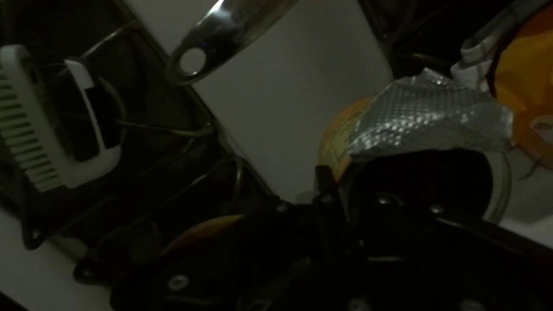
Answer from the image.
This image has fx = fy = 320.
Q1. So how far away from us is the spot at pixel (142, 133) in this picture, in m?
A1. In camera coordinates, the spot at pixel (142, 133) has a depth of 0.314 metres.

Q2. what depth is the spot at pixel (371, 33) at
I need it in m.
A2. The estimated depth of the spot at pixel (371, 33) from the camera is 0.296 metres.

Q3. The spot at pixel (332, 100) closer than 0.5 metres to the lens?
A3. yes

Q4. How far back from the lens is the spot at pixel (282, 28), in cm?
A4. Along the camera's viewing axis, the spot at pixel (282, 28) is 28.5 centimetres out.

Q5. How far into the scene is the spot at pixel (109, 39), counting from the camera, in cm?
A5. The spot at pixel (109, 39) sits 24.3 centimetres from the camera.

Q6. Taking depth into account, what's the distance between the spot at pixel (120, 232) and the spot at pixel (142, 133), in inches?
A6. Straight-line distance, the spot at pixel (120, 232) to the spot at pixel (142, 133): 4.5 inches.

